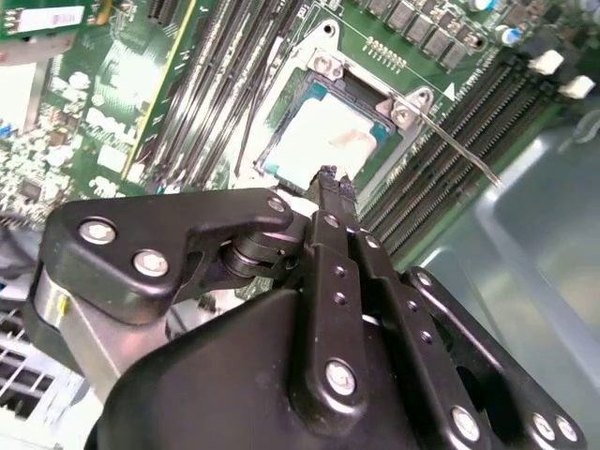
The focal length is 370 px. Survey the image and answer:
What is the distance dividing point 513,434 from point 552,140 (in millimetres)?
161

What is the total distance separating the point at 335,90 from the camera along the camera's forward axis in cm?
17.7

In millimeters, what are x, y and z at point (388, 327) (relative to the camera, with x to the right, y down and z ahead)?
(22, 25, 90)

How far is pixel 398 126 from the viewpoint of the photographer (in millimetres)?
184

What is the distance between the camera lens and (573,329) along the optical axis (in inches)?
5.28

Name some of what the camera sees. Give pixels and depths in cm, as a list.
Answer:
- thin locking lever [459, 144]: 19.1 cm

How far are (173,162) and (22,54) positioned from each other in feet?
0.266

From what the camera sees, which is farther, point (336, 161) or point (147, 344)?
point (336, 161)

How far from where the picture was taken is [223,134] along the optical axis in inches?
7.57

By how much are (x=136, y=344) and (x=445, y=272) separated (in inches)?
7.11

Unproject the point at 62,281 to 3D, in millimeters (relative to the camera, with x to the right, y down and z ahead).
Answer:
(-43, 11, 67)

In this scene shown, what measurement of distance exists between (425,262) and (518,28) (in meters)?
0.129

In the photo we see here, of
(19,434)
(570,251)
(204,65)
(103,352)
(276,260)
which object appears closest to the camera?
(103,352)

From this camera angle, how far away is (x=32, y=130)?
0.645ft

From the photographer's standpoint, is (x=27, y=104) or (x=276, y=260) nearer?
(x=276, y=260)

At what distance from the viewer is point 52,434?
212 millimetres

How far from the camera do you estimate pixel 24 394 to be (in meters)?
0.220

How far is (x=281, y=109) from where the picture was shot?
18.6cm
